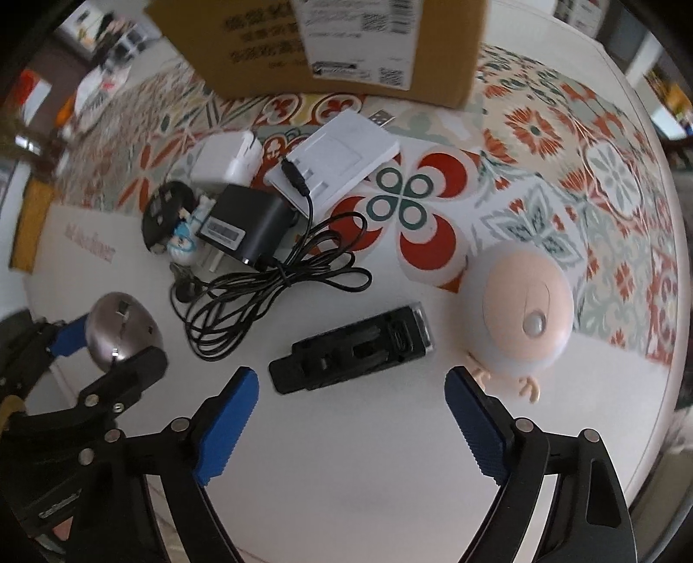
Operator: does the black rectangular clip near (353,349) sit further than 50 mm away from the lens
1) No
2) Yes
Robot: 2
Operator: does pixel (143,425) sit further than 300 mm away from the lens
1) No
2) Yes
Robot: 1
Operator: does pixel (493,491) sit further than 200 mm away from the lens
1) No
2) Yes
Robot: 1
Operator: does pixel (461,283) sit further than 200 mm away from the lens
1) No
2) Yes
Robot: 1
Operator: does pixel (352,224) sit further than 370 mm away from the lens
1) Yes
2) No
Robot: 2
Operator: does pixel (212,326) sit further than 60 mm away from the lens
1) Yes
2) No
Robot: 1
